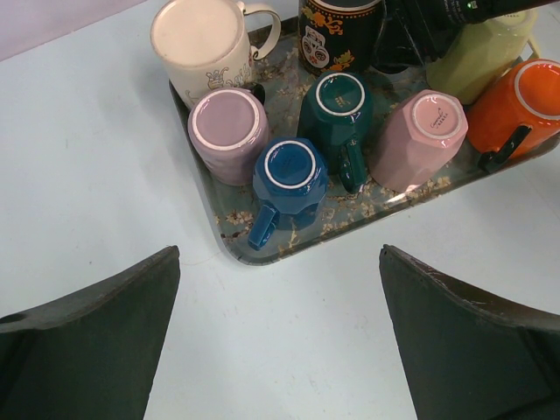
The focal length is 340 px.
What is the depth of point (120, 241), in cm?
41.8
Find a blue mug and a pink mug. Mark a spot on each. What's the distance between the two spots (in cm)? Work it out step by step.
Blue mug: pixel (290, 178), depth: about 31.1 cm
Pink mug: pixel (424, 131), depth: about 31.6 cm
Offset across the image: about 13.2 cm
Depth offset = 31.6 - 31.1 = 0.5 cm
Total distance = sqrt(offset across the image^2 + depth offset^2) = sqrt(13.2^2 + 0.5^2) = 13.2 cm
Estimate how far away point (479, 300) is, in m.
0.086
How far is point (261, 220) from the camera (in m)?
0.345
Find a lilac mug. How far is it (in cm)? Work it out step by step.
Location: (228, 122)
Opposite edges: (222, 89), (237, 185)
Size in the image = sqrt((237 - 222)^2 + (185 - 89)^2) = 97 px
Physical size: about 11.0 cm
Distance from the camera = focal length * physical size / size in the image = 340 * 11.0 / 97 = 38.6 cm
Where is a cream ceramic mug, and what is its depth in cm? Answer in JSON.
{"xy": [199, 37], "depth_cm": 35.4}
